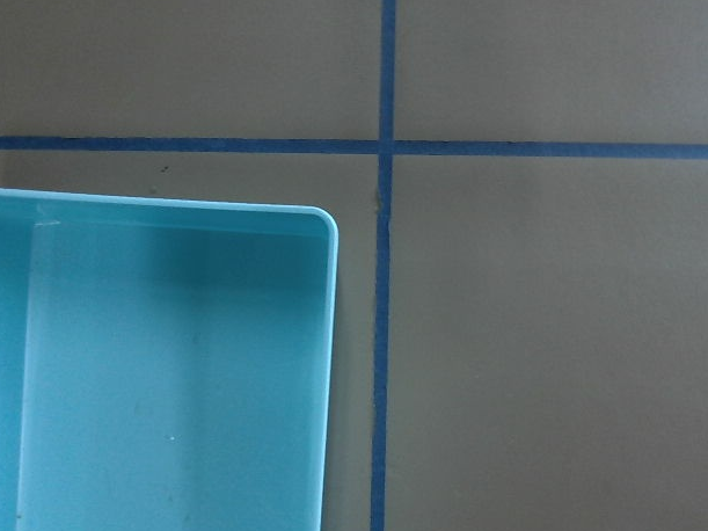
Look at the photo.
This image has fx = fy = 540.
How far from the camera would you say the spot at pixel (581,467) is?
about 37.8 cm

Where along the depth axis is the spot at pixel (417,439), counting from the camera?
about 38.5 cm

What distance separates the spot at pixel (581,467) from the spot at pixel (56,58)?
about 48.6 cm

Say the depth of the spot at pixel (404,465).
about 38.5 cm

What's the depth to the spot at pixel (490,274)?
about 38.2 cm

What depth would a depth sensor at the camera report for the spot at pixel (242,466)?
about 38.8 cm

